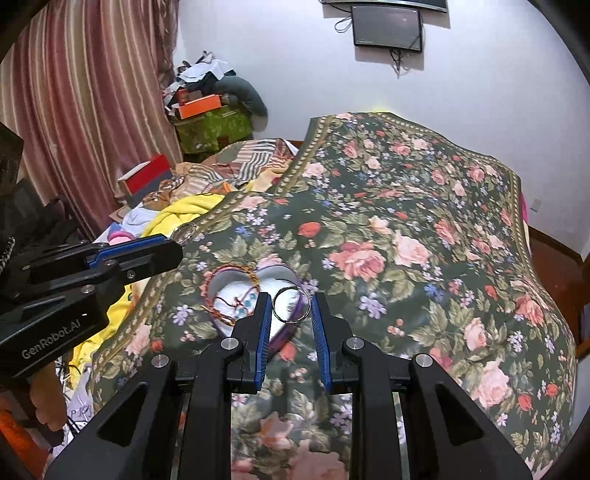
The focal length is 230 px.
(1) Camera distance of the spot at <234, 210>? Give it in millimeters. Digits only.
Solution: 361
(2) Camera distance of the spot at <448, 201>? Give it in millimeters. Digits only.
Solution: 460
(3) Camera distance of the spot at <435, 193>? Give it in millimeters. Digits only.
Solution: 441
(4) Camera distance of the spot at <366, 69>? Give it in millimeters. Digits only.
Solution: 1004
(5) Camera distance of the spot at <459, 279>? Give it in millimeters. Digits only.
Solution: 210
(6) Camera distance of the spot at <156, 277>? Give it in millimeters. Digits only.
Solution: 318
